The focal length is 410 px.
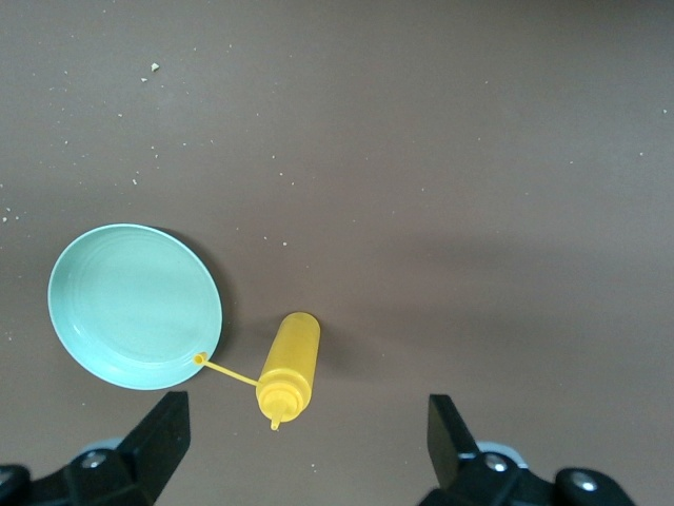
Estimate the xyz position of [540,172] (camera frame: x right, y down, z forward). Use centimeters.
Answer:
(21.6, -8.9, 43.5)

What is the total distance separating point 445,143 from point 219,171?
246 millimetres

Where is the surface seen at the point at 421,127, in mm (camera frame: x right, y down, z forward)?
(86, -134, 428)

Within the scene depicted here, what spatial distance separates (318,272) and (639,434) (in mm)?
449

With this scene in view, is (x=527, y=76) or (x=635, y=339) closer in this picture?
(x=527, y=76)

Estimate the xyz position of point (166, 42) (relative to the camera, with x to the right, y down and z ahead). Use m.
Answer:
(-0.178, -0.218, 0.416)

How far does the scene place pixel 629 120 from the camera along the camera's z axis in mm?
421

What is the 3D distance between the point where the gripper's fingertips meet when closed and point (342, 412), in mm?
370

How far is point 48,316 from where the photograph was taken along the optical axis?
0.491 m

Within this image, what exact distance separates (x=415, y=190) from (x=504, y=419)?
12.04 inches

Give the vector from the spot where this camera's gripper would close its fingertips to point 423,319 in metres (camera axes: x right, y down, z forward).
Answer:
(0.109, 0.016, 0.311)

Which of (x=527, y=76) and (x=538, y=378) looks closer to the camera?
(x=527, y=76)

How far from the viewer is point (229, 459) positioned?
0.530 m

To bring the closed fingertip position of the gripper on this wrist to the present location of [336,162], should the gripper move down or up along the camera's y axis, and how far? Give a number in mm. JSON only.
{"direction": "up", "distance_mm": 159}

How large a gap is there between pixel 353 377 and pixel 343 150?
0.268m

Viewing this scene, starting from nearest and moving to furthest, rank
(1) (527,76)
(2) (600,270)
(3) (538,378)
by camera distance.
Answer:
1. (1) (527,76)
2. (2) (600,270)
3. (3) (538,378)

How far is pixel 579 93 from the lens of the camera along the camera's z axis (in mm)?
416

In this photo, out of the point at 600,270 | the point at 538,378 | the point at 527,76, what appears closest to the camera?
the point at 527,76

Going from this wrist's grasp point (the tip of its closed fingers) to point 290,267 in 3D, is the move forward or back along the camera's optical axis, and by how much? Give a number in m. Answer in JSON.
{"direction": "forward", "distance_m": 0.303}

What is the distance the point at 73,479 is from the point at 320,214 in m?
0.370

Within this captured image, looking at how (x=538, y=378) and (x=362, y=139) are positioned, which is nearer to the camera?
(x=362, y=139)

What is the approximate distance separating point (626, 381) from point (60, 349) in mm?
694

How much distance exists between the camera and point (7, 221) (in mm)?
465

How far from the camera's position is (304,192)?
44.7 cm

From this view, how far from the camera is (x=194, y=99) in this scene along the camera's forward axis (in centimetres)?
42.8

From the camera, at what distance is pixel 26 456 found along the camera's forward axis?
0.538 m

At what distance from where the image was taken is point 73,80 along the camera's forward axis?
0.427 m
